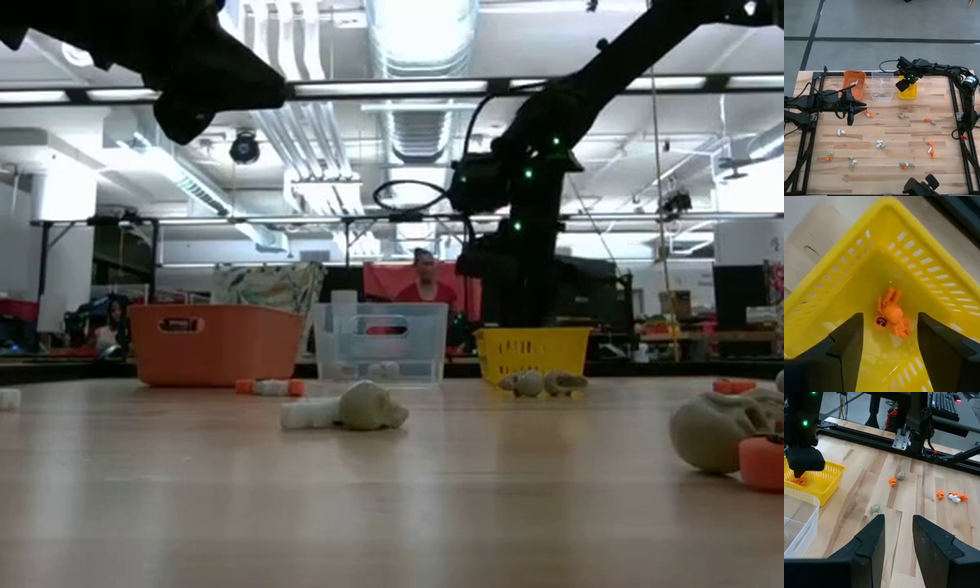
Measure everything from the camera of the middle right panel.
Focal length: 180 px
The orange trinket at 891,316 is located 1.0 inches from the end effector's fingertips.
